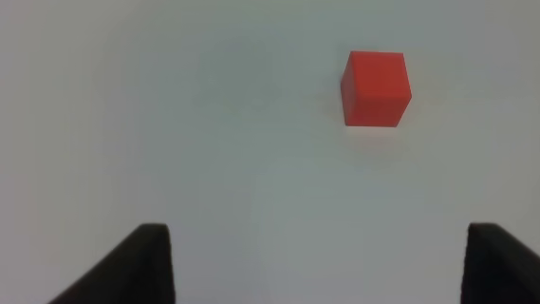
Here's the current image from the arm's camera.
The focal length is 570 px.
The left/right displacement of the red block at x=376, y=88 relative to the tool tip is 4.3cm to the right.
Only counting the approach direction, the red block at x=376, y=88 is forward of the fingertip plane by 24.9cm.
